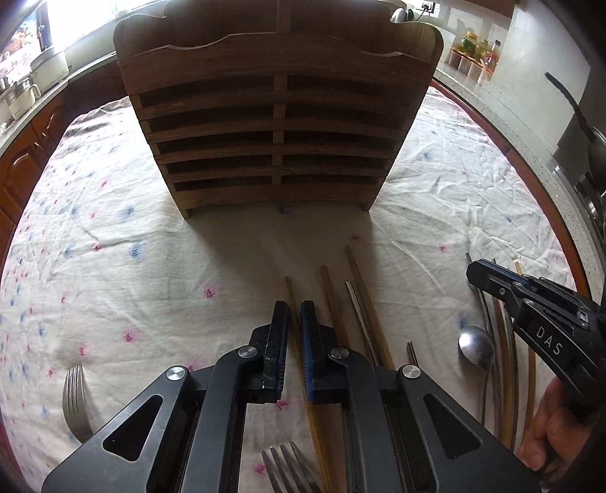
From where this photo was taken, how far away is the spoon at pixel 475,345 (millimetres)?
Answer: 115 mm
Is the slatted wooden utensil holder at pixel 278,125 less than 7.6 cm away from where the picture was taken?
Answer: no
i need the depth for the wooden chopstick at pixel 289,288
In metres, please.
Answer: 0.134 m
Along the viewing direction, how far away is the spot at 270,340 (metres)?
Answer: 0.090 m
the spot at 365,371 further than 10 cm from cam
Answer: no
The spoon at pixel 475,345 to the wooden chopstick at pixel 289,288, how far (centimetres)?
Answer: 13.9 cm
